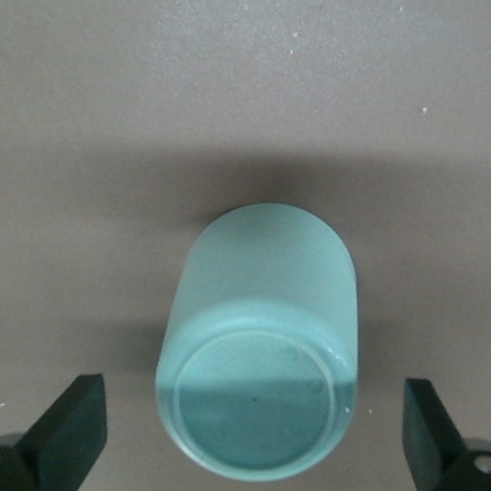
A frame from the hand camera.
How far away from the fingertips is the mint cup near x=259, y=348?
37 millimeters
